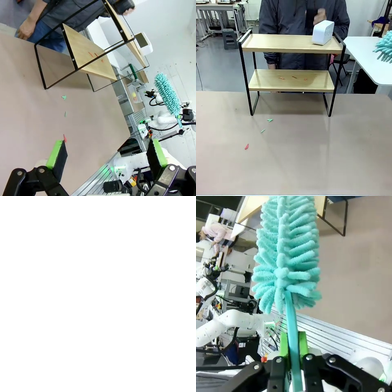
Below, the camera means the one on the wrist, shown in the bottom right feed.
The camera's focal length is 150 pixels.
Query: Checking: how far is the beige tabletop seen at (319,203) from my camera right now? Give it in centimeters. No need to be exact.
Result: Approximately 49 centimeters
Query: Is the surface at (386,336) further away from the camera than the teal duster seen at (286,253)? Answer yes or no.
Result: Yes
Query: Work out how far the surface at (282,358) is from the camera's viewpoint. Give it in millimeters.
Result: Approximately 102 millimeters
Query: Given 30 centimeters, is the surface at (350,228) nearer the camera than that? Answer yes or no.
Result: No
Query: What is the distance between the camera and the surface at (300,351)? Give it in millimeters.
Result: Approximately 116 millimeters
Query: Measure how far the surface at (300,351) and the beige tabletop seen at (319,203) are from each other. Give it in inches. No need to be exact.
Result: Approximately 22 inches
